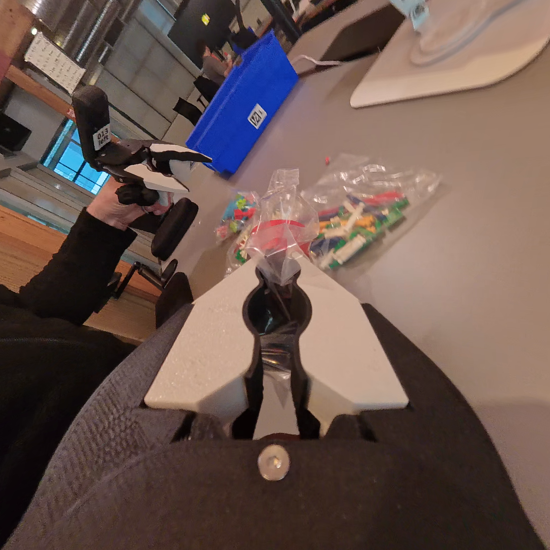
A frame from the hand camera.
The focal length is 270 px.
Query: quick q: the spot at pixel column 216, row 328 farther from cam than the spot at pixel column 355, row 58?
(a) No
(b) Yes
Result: a
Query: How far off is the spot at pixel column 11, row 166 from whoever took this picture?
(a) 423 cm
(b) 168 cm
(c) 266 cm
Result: a
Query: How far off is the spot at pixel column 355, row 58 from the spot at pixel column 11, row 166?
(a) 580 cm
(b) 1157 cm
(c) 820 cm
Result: a
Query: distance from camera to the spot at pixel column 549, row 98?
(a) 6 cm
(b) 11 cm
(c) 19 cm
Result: c
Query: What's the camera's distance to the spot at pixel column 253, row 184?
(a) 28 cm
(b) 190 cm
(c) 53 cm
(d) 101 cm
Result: c
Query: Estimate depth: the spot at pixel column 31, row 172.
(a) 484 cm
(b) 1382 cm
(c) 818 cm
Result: a
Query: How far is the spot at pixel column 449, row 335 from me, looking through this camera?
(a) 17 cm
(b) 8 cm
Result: a
